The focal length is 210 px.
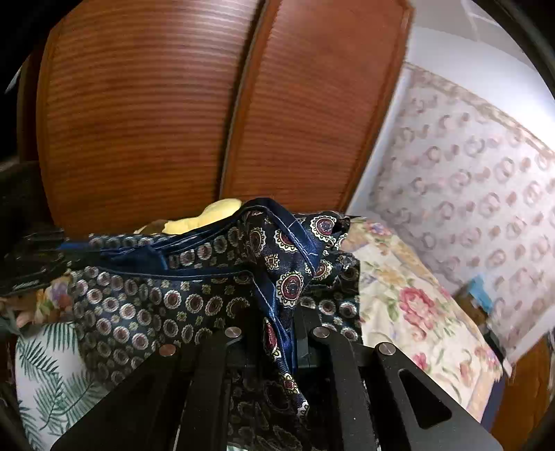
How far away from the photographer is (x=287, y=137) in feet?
2.728

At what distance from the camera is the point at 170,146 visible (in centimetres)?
65.7

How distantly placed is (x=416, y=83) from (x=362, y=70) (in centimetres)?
102.6

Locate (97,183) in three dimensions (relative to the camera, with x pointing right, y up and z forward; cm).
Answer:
(-65.3, 19.8, 55.9)

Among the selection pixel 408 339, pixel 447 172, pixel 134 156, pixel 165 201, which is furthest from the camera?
pixel 447 172

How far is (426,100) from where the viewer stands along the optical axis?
1143 mm

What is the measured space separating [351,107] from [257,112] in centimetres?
51.4

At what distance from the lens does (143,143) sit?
0.591 metres

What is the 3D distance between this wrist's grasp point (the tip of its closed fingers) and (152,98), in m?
0.737

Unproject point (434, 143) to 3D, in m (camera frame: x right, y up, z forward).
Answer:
(1.213, 0.724, 1.198)

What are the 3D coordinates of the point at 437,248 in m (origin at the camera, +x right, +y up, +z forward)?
(1.227, -0.085, 1.299)

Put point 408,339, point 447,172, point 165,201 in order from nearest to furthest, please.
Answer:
point 408,339 → point 165,201 → point 447,172

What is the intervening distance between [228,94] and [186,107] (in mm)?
159

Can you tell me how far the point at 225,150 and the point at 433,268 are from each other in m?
1.622

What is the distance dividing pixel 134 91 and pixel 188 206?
0.540 metres

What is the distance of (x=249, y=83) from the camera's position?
1.934 feet

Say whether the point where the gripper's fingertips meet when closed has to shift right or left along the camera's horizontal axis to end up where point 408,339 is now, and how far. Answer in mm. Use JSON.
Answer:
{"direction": "right", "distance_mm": 395}

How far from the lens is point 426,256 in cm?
138.0

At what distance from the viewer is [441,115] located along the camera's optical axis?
1.082 m

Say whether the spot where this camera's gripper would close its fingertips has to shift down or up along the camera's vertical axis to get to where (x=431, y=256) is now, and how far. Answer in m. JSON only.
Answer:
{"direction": "down", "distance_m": 0.115}

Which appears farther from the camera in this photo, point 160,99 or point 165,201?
point 165,201

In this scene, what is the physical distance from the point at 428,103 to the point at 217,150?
5.478 ft

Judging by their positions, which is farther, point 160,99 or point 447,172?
point 447,172

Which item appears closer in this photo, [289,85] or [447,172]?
[289,85]

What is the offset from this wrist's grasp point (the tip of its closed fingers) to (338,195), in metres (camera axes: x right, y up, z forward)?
(0.387, 0.300, 1.156)

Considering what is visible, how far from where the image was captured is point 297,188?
1.065 meters

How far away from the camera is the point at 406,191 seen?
151.0cm
